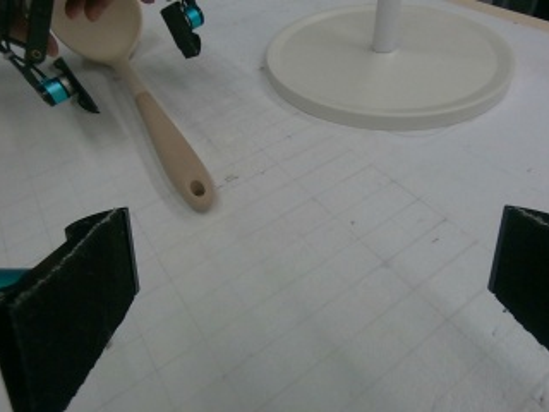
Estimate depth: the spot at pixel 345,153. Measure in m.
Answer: 0.25
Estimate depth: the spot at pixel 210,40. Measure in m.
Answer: 0.39
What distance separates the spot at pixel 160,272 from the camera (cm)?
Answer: 20
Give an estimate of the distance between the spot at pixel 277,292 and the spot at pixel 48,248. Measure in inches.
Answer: 5
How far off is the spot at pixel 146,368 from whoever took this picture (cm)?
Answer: 16
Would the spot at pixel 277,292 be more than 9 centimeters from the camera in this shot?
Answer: Yes.
